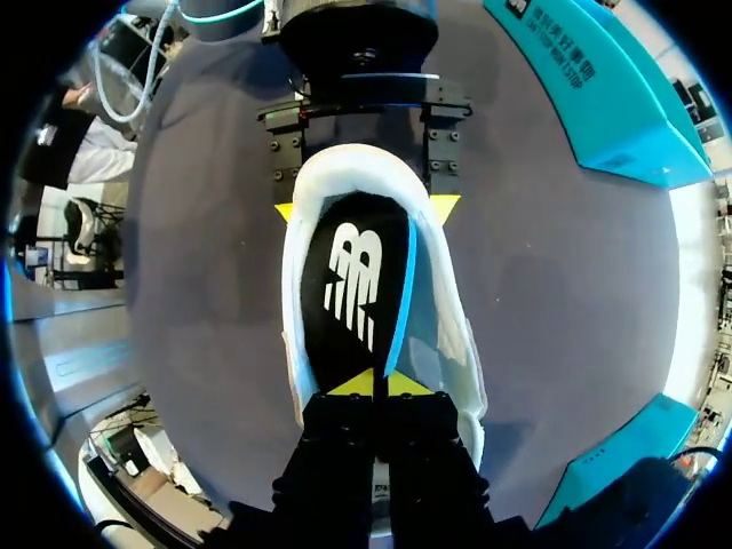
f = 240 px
Prompt: Which has the larger depth value, the surface at 196,277 or the surface at 387,365?
Response: The surface at 196,277 is further.

Prompt: What is the distance between the camera and the surface at 418,167?
Response: Around 0.190 m.

Prompt: From this vantage point, how far off is the surface at 224,420?
Response: The surface at 224,420 sits about 0.209 m away.

Prompt: need distance the surface at 283,361 to the surface at 224,420
Response: My estimate is 0.135 m.

